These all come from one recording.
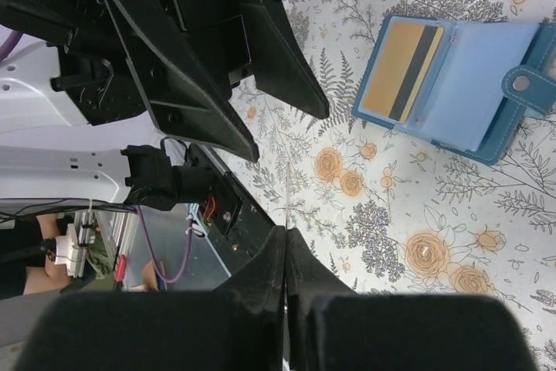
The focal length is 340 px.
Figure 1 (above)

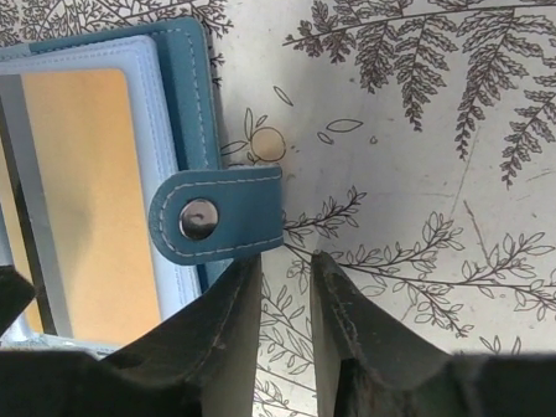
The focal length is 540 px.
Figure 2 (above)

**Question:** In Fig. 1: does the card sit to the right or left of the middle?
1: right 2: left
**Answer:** 1

